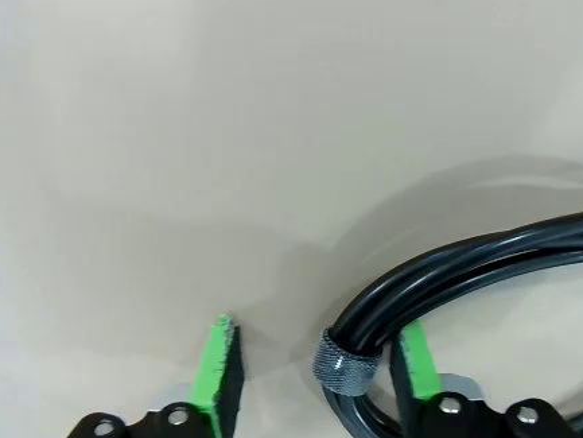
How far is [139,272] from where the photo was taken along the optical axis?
0.493 ft

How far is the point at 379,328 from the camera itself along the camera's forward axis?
0.14 metres

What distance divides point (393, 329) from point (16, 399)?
0.15 metres

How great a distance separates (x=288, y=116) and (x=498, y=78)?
0.06 m

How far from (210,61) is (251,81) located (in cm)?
1.3

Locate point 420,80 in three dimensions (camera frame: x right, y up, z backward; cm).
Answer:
(3.7, 4.0, -13.3)

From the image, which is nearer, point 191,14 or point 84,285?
point 191,14

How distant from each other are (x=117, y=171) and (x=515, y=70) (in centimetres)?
12.3

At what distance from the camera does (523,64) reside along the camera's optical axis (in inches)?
5.13

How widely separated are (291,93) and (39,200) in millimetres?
87

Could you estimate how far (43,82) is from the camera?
0.441 feet

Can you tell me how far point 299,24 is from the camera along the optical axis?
129mm

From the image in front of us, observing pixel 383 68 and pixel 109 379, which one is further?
pixel 109 379

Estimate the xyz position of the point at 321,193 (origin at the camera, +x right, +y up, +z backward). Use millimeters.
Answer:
(9, 7, -142)

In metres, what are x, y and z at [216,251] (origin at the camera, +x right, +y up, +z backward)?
(-0.023, -0.010, -0.148)

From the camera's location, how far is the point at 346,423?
5.81 inches

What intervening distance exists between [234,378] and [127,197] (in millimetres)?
64

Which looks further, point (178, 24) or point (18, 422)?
point (18, 422)

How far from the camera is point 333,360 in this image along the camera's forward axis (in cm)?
13.8

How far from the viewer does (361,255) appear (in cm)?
14.7

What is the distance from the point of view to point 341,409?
14.6 cm
